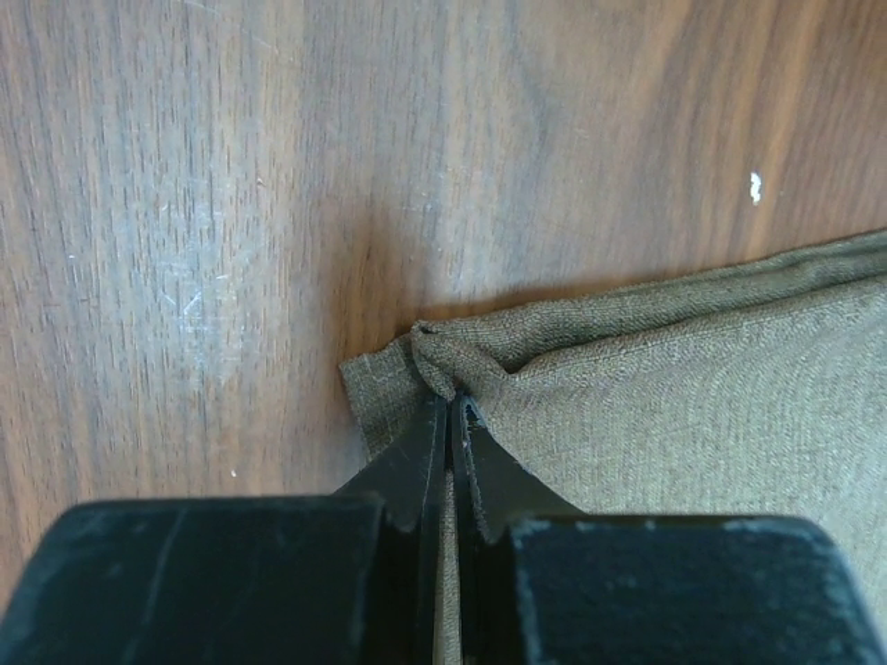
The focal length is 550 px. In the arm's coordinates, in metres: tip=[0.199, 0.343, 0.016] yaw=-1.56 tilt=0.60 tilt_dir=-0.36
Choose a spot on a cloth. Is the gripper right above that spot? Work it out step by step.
Cloth: pixel (715, 391)
Where the gripper would land: (445, 398)
Gap right in the image ≈ 0.086 m
Gap up in the image ≈ -0.005 m
Image right, in the arm's axes = (cos(yaw), sin(yaw)) = (cos(-1.56), sin(-1.56)) = (0.011, -1.000)
Image up, in the arm's axes = (-sin(yaw), cos(yaw)) = (1.000, 0.011)
Move = gap right · image right + gap up · image up = 0.086 · (0.011, -1.000) + (-0.005) · (1.000, 0.011) = (-0.004, -0.086) m
New position = tip + move = (0.199, 0.343) + (-0.004, -0.086) = (0.195, 0.257) m
Distance to move = √((-0.004)² + (-0.086)²) = 0.086 m
Lined up (within 0.02 m)? 0.086 ≥ 0.02, so no
